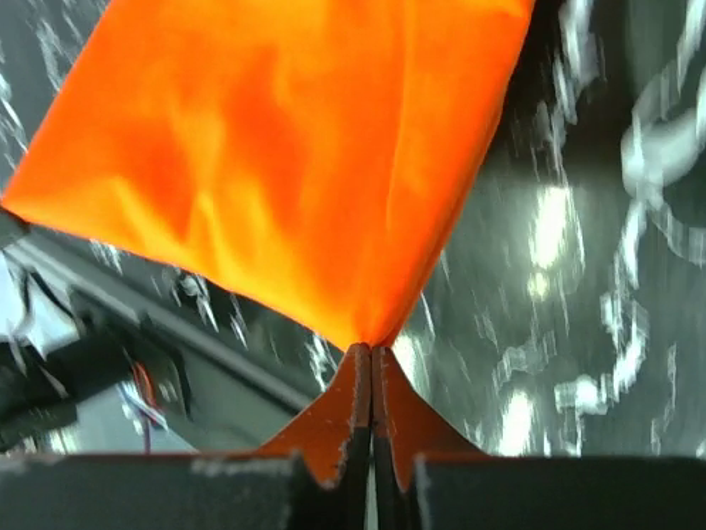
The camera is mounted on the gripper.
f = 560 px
Where in the image do you see an orange shirt, and how far from the camera (in mm)? Write N/A for anything that's not in the picture.
Answer: (303, 124), 212 millimetres
what is distance of the point at (411, 40) to the camera
Answer: 194 millimetres
Does the point at (37, 211) or the point at (227, 428) sit farther from the camera?
Answer: the point at (227, 428)
